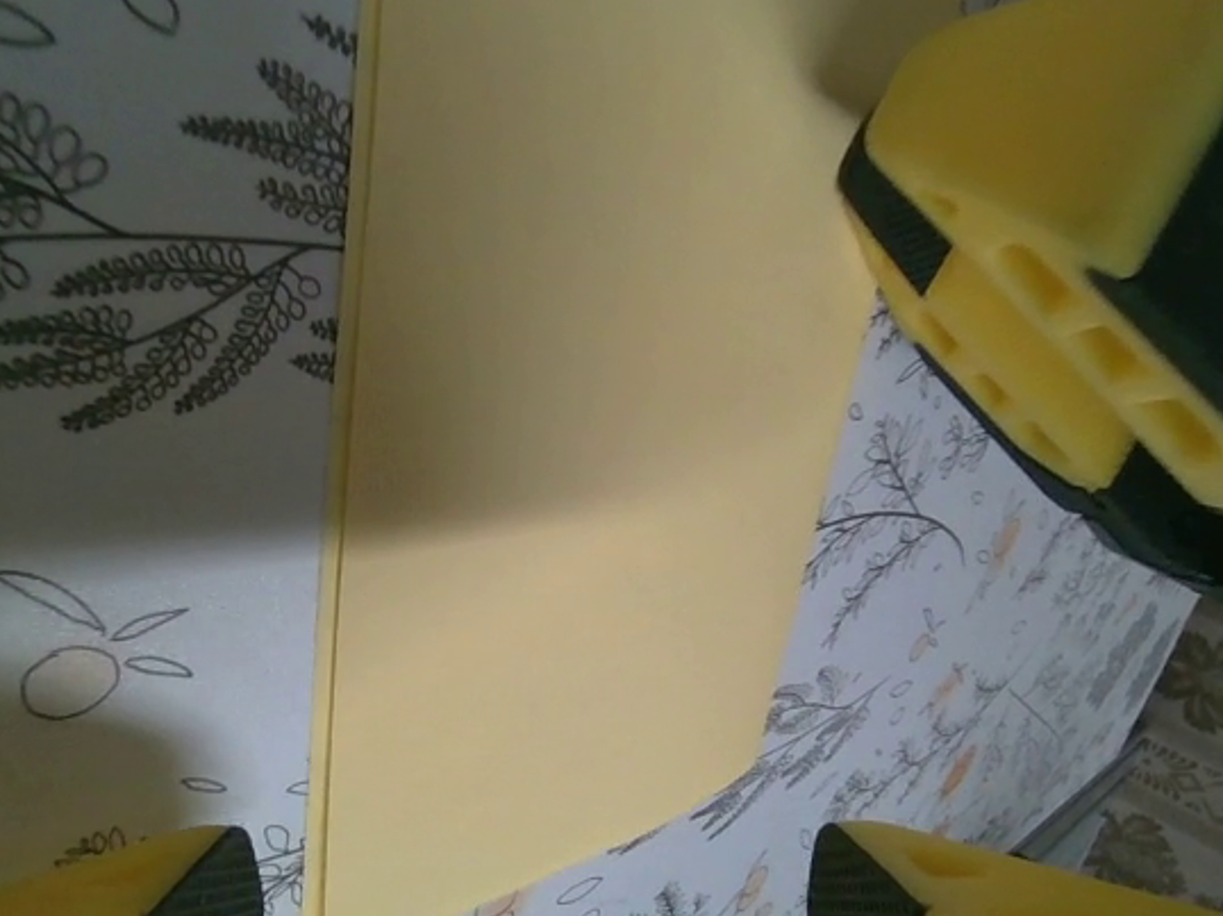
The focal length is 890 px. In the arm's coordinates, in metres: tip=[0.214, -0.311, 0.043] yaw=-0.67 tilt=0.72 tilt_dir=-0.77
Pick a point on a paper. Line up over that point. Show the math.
Paper: pixel (608, 289)
Where the gripper would land: (384, 729)
Gap right in the image ~ 0.036 m
Gap up in the image ~ 0.049 m
Image right, in the arm's axes = (cos(yaw), sin(yaw)) = (cos(-0.67), sin(-0.67)) = (0.784, -0.621)
Image up, in the arm's axes = (-sin(yaw), cos(yaw)) = (0.621, 0.784)
Move = gap right * image right + gap up * image up = 0.036 * (0.784, -0.621) + 0.049 * (0.621, 0.784) = (0.059, 0.016) m
Goal = tip + move = (0.214, -0.311) + (0.059, 0.016) = (0.273, -0.295) m
Length of the move = sqrt(0.059**2 + 0.016**2) = 0.061 m
Lined up before the move (within 0.02 m)? 0.061 >= 0.02, so no
